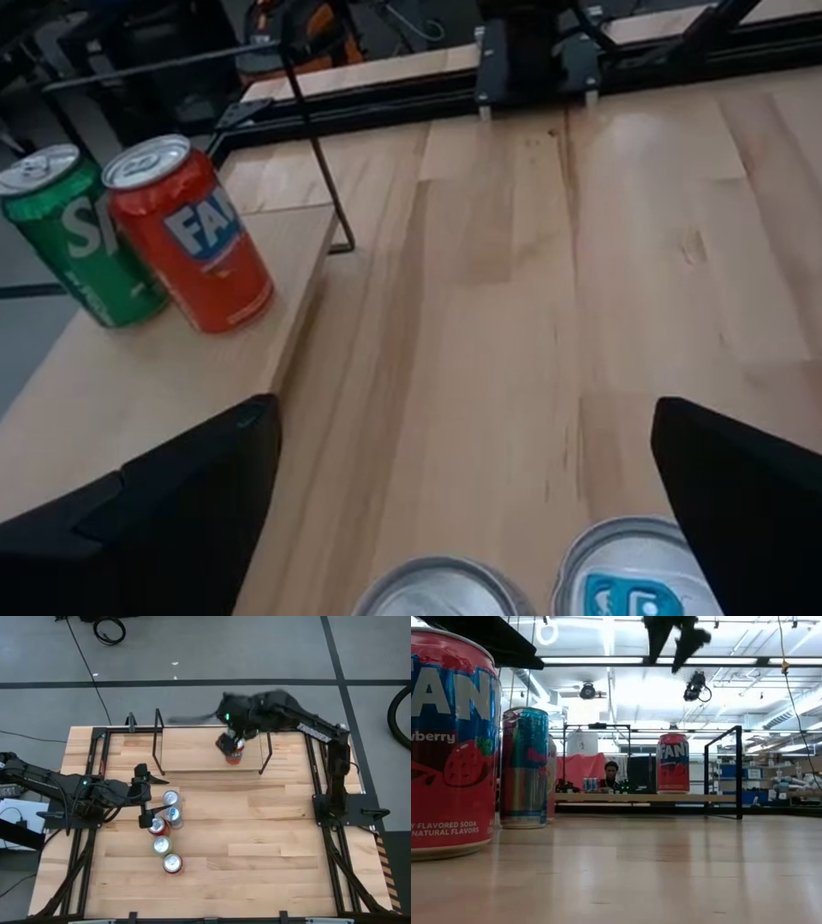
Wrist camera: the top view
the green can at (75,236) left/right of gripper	Left.
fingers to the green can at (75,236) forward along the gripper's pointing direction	10.9 inches.
